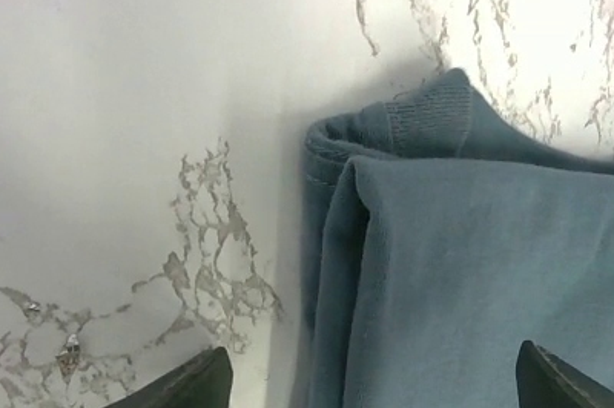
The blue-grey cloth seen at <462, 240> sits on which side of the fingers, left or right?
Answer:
Confirmed: right.
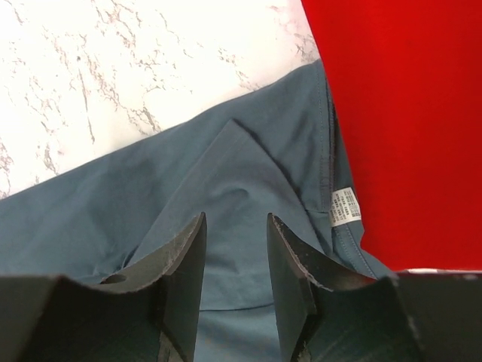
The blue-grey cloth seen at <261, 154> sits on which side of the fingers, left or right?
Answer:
Confirmed: right.
